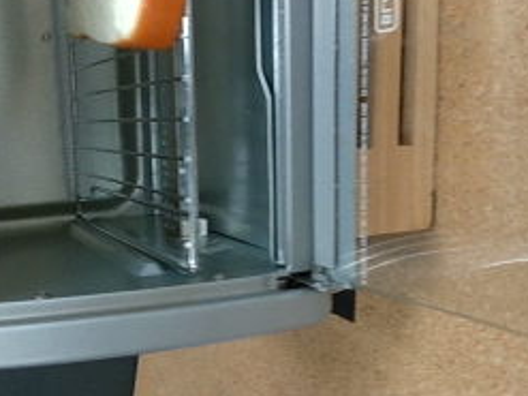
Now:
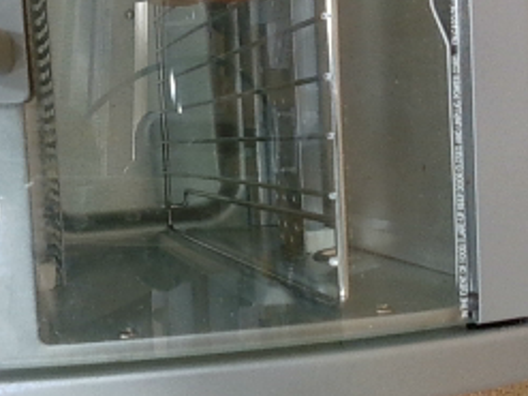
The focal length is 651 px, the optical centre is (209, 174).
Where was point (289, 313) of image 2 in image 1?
[157, 281]
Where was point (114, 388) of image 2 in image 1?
[31, 333]
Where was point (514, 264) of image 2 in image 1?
[310, 246]
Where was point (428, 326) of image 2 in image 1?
[250, 288]
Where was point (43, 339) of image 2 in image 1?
out of view
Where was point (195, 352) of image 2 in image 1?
[88, 308]
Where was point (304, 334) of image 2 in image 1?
[165, 295]
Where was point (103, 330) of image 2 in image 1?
[23, 295]
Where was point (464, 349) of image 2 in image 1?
[273, 303]
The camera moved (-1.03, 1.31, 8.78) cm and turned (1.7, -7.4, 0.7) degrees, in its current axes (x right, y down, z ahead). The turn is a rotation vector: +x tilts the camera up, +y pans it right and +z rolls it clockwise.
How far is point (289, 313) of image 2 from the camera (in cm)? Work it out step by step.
In image 1: (157, 281)
Lens distortion: small
Corrected for the turn = (157, 281) rotated by (-1.7, 7.4, -0.7) degrees = (243, 301)
Shift in x = 243 - 289 = -46 px
Pixels from centre = 243 - 209 = 34 px
Depth = (focal length * move right - pixels from centre * move ahead) / shift = (651 * (-1.03) - 34 * 8.78) / (-46) = (-670.53 - 298.52) / (-46) = -969.05 / (-46) = 21.1 cm
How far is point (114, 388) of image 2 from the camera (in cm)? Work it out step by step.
In image 1: (31, 333)
Lens distortion: small
Corrected for the turn = (31, 333) rotated by (-1.7, 7.4, -0.7) degrees = (120, 351)
Shift in y = 351 - 388 = -37 px
Pixels from centre = 351 - 174 = 177 px
Depth = (focal length * move down - pixels from centre * move ahead) / shift = (651 * 1.31 - 177 * 8.78) / (-37) = (852.81 - 1554.06) / (-37) = -701.25 / (-37) = 19.0 cm
